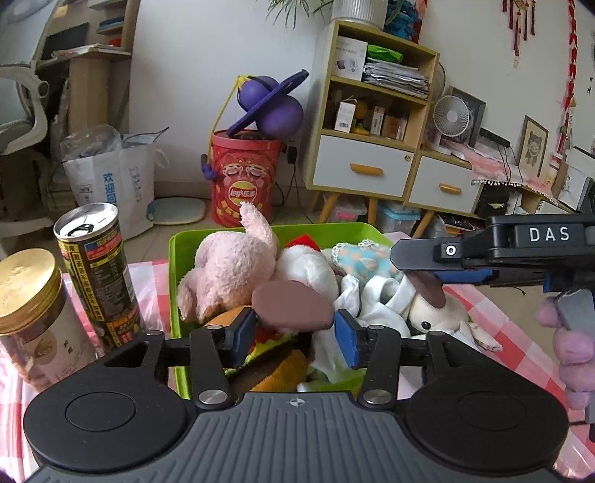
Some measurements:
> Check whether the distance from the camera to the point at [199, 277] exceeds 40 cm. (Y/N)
N
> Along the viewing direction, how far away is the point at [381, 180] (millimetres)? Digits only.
969
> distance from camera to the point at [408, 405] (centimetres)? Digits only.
5.5
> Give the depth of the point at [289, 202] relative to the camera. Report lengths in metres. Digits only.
1.211
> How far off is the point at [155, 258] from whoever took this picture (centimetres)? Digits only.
83.0
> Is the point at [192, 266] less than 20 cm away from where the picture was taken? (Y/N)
N
